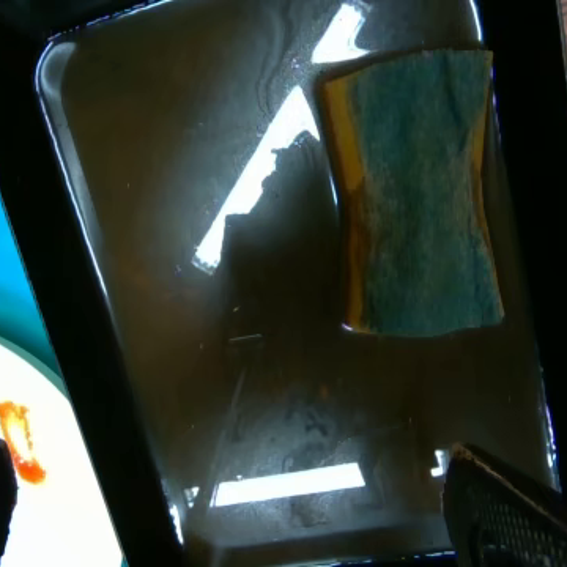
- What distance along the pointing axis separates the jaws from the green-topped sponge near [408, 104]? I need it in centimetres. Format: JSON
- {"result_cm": 10.2}
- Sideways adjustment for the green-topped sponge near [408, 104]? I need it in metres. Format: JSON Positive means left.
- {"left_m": -0.058}
